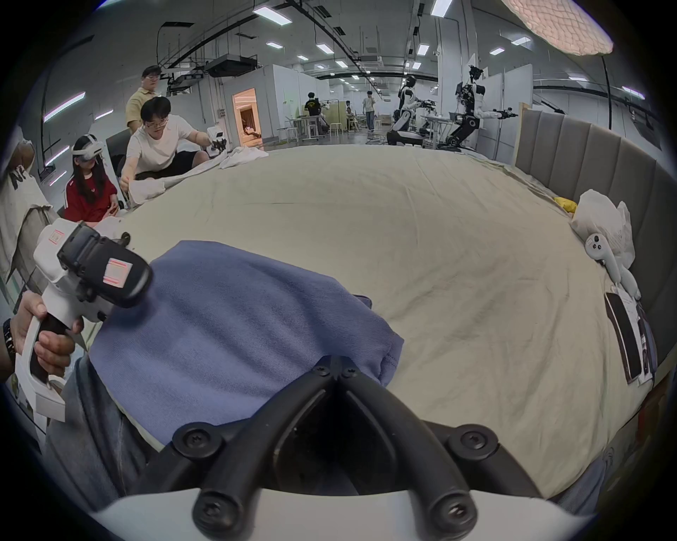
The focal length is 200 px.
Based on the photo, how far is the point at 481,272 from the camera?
18.2 centimetres

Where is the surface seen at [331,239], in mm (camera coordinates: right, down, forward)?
(-8, -38, 236)

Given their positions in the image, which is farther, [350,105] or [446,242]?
[350,105]

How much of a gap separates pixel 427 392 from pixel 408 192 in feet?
1.107

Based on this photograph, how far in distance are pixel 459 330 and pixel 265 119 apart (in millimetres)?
7467

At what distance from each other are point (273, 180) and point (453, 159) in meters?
0.678

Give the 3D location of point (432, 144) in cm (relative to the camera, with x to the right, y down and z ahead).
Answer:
(178.6, -240.8, 307.1)

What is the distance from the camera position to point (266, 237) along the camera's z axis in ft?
0.818

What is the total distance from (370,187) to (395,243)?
7.46 inches

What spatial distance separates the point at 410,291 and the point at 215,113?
8192 mm

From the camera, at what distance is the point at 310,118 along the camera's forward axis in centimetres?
480.8

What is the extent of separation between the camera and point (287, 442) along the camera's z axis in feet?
0.155

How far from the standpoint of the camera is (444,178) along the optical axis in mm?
418

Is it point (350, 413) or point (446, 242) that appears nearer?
point (350, 413)

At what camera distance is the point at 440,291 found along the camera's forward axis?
6.63 inches

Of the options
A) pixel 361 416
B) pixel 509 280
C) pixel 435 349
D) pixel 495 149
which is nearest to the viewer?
pixel 361 416

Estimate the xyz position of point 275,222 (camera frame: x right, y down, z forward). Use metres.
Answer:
(-0.092, -0.071, 0.279)

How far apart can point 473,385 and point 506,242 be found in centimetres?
22.4

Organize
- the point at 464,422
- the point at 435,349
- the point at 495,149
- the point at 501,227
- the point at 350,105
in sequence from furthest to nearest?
the point at 350,105, the point at 495,149, the point at 501,227, the point at 435,349, the point at 464,422

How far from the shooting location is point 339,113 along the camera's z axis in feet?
16.209

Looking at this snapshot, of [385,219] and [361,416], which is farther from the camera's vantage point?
[385,219]

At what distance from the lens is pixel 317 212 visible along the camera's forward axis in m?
0.291

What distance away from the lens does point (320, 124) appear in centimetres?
495.5
